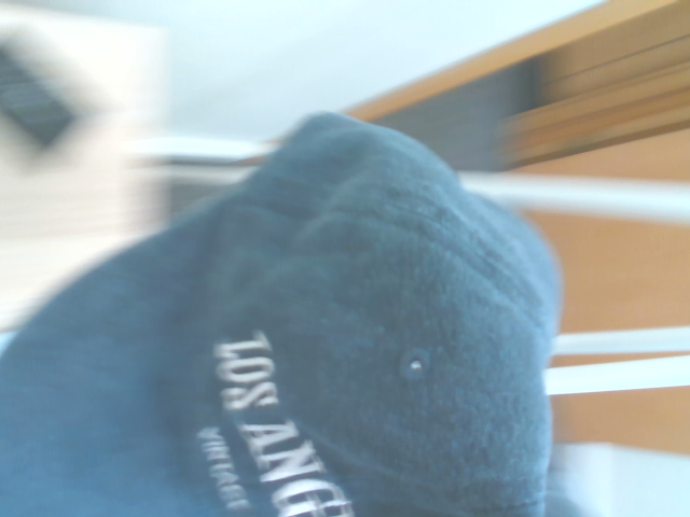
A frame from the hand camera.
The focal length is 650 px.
pixel (x=659, y=43) distance from viewpoint (feet):
5.4
range to pixel (x=657, y=60) (feet):
5.4
pixel (x=646, y=22) distance from lens (feet):
5.5
distance camera to pixel (x=630, y=61) (feet):
5.6
more distant: pixel (x=621, y=95) or pixel (x=309, y=106):
pixel (x=621, y=95)
pixel (x=613, y=294) depth from viewpoint (feet):
5.0
est. distance pixel (x=309, y=106) to pixel (x=657, y=60) (feet):
3.4
